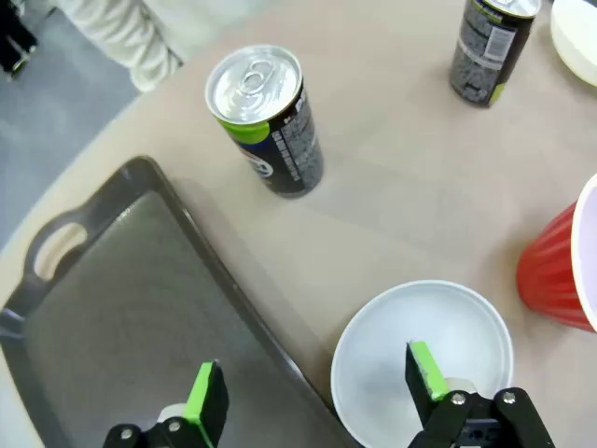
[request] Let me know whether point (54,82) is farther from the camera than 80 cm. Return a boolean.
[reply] true
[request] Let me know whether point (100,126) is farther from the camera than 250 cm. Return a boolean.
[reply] false
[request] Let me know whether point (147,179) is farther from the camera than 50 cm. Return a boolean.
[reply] false
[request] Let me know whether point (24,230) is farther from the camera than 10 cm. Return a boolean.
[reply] true
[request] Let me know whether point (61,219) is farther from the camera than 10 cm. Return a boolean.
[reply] true
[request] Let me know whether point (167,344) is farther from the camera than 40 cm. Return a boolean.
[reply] false
